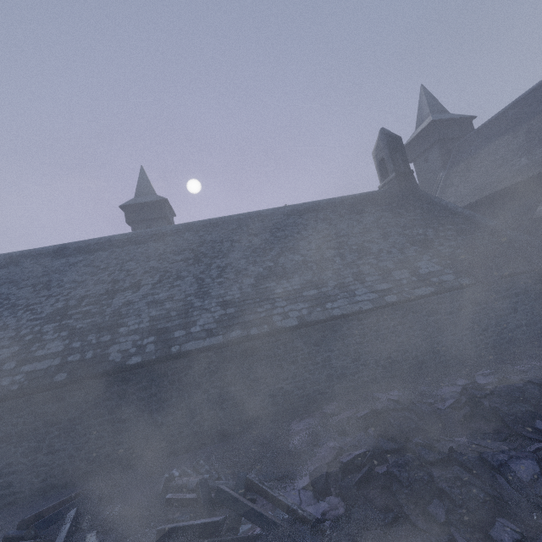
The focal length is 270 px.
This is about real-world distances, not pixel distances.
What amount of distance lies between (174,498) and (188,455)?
2.86 meters

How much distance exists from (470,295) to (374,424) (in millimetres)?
6797

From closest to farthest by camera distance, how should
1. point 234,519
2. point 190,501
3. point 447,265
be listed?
point 234,519 → point 190,501 → point 447,265

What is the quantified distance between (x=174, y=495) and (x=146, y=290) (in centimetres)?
714

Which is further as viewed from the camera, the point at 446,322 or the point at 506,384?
the point at 446,322

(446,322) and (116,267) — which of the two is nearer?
(446,322)

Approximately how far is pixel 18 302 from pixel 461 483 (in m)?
14.7

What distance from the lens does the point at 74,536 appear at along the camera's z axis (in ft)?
16.6

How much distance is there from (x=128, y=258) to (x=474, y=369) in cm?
1453

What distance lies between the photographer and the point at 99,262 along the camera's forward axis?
13.0m

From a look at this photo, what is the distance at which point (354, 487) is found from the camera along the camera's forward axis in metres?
4.58

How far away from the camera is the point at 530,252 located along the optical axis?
10.8 meters

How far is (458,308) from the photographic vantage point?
984 centimetres

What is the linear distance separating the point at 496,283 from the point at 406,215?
5.93m

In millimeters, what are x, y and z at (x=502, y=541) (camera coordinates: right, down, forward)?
(2649, 3095, 3100)

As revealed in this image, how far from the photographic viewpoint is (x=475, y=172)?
62.3ft

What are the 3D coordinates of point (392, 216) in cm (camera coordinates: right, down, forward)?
(641, -288, 1430)

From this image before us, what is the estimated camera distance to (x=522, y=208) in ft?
50.2

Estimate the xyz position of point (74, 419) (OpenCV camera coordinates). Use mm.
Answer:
(-5588, 4218, 7691)

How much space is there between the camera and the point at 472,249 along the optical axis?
11109 mm

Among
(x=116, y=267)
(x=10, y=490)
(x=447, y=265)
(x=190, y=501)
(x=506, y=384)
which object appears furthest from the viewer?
(x=116, y=267)

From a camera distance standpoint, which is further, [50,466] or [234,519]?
[50,466]

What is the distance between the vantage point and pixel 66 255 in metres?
13.9
